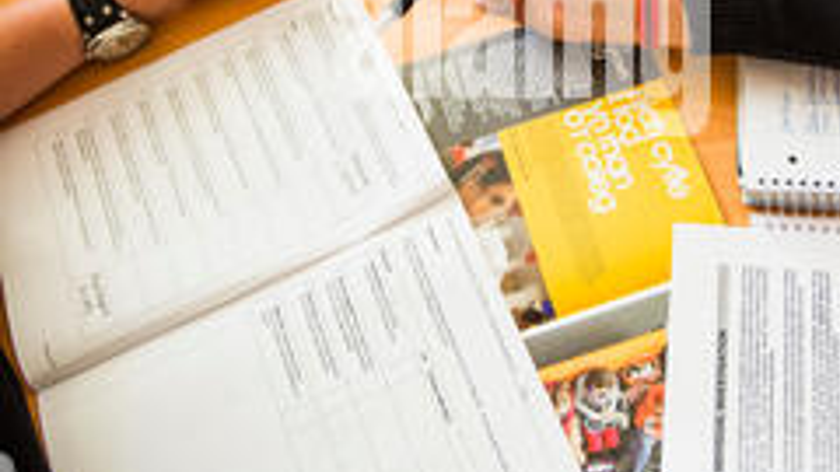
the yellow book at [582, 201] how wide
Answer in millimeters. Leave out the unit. 136
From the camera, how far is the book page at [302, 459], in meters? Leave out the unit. 0.756
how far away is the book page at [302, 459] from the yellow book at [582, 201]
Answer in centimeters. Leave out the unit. 21.9
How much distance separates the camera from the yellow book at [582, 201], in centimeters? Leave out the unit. 82.1
